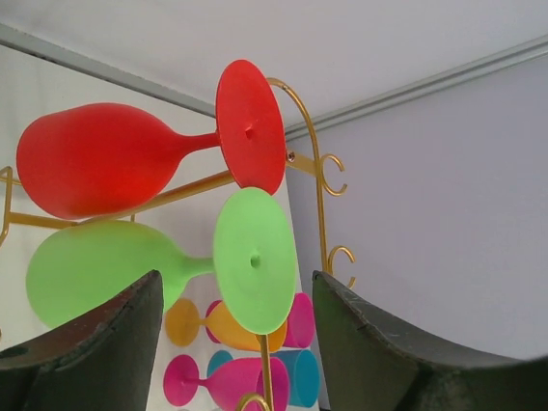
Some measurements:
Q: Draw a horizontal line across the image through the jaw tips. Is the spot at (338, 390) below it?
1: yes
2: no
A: 1
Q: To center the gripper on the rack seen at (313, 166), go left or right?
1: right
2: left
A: 1
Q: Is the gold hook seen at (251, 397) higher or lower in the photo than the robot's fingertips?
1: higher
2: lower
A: 2
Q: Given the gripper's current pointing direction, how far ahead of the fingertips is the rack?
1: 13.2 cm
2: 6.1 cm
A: 1
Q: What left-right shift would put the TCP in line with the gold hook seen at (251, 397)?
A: right: 0.7 cm
